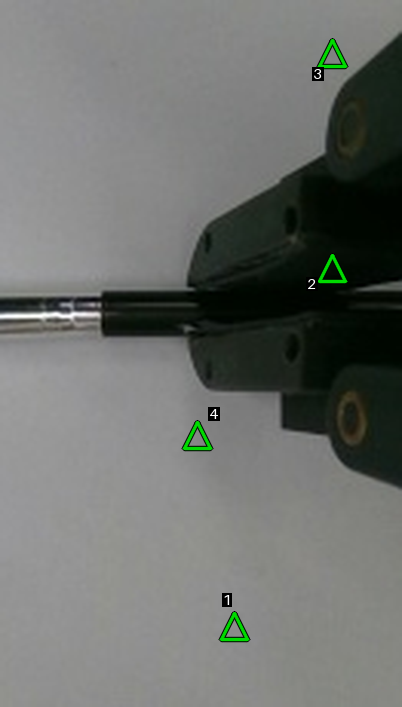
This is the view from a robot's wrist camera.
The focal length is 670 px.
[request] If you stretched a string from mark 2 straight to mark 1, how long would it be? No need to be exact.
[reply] Close to 62 mm.
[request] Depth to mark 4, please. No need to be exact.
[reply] Roughly 109 mm from the viewpoint.
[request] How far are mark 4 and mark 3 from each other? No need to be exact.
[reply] About 67 mm.
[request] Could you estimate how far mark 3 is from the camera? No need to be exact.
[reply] Mark 3 sits about 112 mm away.
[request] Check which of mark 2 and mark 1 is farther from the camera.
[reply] mark 1
